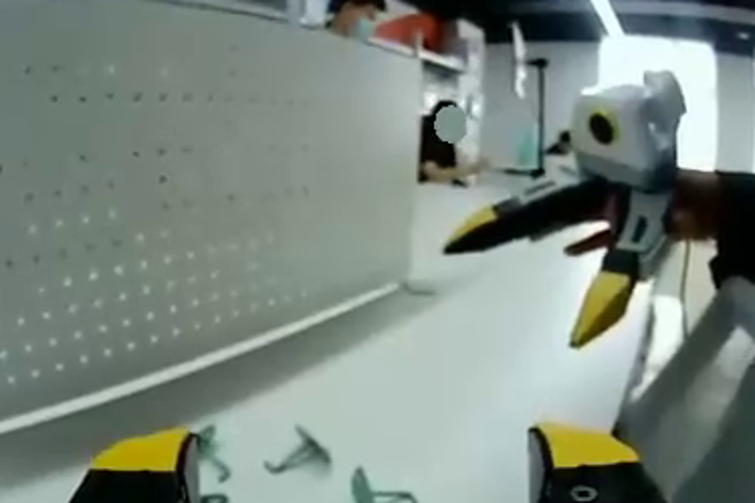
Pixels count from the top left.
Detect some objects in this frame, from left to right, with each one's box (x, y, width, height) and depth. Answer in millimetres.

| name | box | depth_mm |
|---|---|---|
| green plastic hook | [198, 424, 34, 59] | 316 |
| green plastic hook | [264, 426, 67, 49] | 311 |

